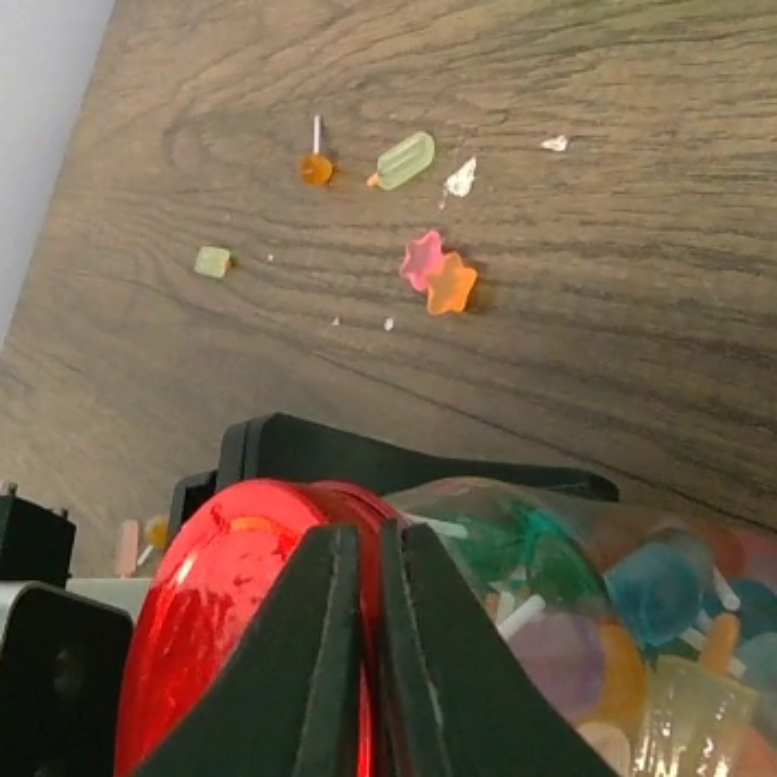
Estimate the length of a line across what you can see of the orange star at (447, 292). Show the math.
Actual size ~ 2.1 cm
Endpoints: (438, 314), (462, 257)
Size in pixels = sqrt((462 - 438)**2 + (314 - 257)**2) = 62 px
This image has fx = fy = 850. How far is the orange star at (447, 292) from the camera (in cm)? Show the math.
Depth = focal length * actual size / size in pixels = 850 * 2.1 / 62 = 28.8 cm
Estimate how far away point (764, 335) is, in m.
0.205
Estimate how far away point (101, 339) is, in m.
0.539
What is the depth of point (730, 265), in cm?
21.7
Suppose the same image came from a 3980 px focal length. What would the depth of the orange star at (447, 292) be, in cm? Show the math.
Depth = focal length * actual size / size in pixels = 3980 * 2.1 / 62 = 134.8 cm
